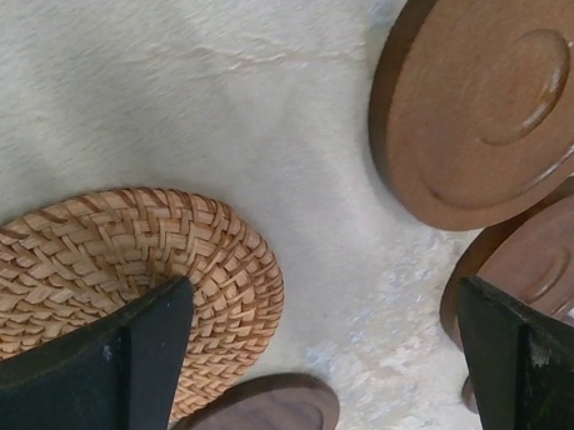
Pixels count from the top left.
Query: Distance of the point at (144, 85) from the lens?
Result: About 120 mm from the camera.
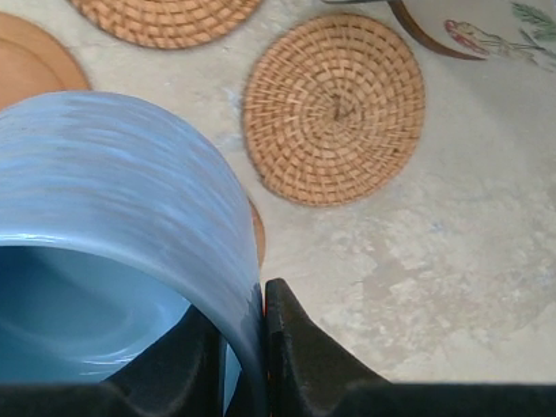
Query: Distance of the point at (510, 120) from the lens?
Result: About 308 mm from the camera.
